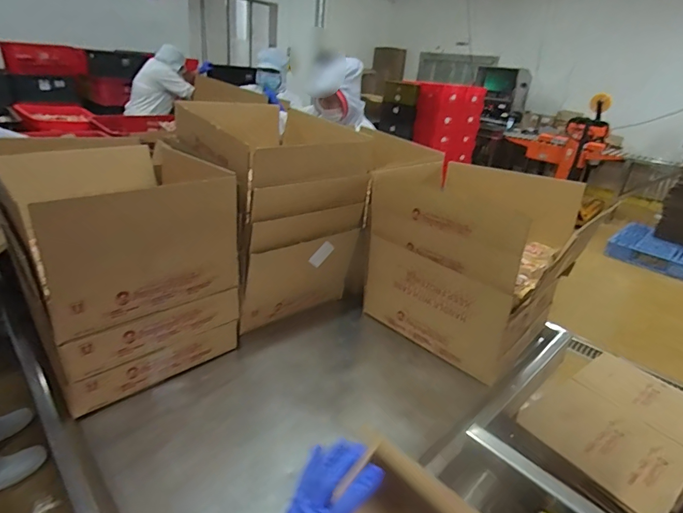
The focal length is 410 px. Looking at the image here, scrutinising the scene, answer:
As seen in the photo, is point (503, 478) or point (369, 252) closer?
point (503, 478)

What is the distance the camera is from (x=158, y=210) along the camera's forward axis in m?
0.72

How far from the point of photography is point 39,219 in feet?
1.95

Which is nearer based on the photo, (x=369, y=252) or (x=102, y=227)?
(x=102, y=227)

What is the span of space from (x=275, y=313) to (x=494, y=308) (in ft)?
1.78

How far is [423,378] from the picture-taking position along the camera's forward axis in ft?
3.17

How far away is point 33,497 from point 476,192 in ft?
5.88

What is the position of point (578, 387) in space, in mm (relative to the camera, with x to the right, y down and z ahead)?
(887, 489, 1527)

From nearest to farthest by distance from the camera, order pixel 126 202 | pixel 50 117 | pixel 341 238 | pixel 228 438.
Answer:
pixel 126 202
pixel 228 438
pixel 341 238
pixel 50 117

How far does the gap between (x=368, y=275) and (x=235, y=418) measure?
0.52 meters

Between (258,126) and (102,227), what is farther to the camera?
(258,126)

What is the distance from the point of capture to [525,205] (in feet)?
3.53

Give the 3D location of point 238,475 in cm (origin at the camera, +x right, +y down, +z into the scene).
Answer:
(-17.3, 36.8, 69.5)

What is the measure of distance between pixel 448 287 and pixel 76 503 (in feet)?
2.54

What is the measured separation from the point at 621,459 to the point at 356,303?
956mm

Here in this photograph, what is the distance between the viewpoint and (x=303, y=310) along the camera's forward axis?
113.5 centimetres

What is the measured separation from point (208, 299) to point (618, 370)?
166.9cm

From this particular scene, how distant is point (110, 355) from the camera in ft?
2.50

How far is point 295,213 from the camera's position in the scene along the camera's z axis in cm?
92.6

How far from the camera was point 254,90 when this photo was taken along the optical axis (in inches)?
87.41

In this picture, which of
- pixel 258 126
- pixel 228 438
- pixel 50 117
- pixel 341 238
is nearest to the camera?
pixel 228 438

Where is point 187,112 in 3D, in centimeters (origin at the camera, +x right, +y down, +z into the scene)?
(-34.4, -32.2, 90.3)

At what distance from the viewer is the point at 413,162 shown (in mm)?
1202
